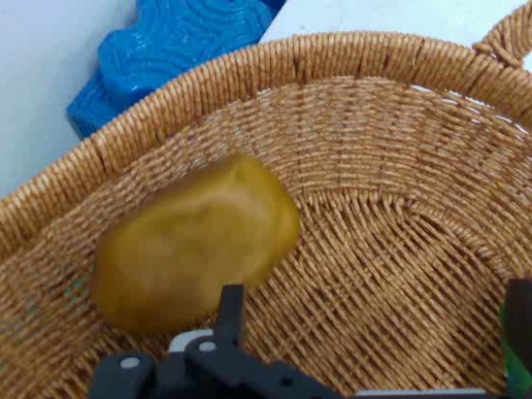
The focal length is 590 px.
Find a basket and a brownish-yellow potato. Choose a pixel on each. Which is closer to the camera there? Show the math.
Basket: pixel (429, 160), depth ≈ 29.1 cm
Brownish-yellow potato: pixel (220, 227), depth ≈ 23.4 cm
Comparison: 23.4 < 29.1
Closer: brownish-yellow potato
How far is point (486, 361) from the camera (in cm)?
26.8
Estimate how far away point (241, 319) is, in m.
0.15
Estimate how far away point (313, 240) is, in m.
0.29
